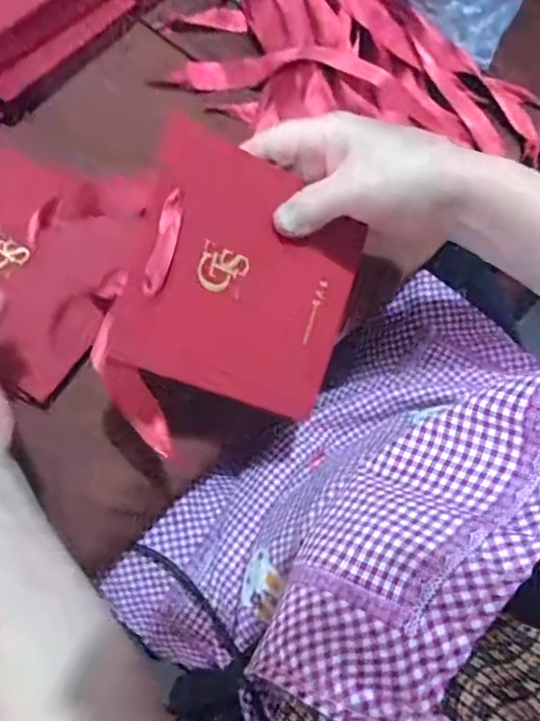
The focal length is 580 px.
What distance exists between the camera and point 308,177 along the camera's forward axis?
1.184ft

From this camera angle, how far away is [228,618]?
0.40 metres

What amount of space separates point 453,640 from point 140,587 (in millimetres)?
299

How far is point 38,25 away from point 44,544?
0.42m

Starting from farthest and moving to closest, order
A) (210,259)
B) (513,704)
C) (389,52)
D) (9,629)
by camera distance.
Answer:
(389,52) → (210,259) → (9,629) → (513,704)

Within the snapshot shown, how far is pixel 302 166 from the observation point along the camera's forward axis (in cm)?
35.8

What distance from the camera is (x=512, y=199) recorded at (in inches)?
13.94

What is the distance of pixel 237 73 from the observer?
506 millimetres

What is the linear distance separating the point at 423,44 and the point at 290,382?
316 millimetres

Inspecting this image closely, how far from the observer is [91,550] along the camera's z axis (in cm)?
42.3

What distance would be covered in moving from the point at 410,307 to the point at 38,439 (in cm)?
31.7

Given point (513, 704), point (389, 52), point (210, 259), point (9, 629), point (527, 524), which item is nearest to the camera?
point (513, 704)

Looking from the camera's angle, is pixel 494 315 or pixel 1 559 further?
pixel 494 315

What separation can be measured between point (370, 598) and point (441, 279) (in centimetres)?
33.4

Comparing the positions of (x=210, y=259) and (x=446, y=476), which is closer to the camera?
(x=446, y=476)

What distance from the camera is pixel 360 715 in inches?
7.16

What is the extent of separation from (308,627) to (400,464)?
0.340 ft

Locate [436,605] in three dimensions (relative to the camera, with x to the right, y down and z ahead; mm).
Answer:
(62, 92, 205)

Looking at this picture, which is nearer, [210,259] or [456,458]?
[456,458]

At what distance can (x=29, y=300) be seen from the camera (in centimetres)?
40.5

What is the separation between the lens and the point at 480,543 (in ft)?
0.75

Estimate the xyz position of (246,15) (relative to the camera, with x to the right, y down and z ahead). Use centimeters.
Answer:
(-2.0, -29.3, 53.5)

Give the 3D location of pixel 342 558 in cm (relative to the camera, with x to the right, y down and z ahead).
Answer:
(3.3, 9.0, 25.1)
